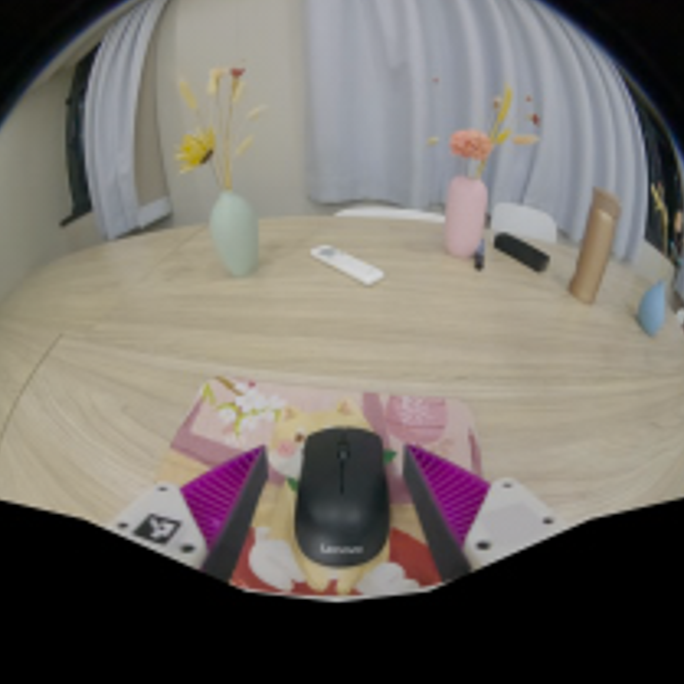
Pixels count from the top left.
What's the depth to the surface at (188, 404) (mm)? 242 mm
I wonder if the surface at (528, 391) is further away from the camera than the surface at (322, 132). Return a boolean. False
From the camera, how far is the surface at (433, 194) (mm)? 922 mm
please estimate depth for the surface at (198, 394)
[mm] 251 mm
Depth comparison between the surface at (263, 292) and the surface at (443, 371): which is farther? The surface at (263, 292)
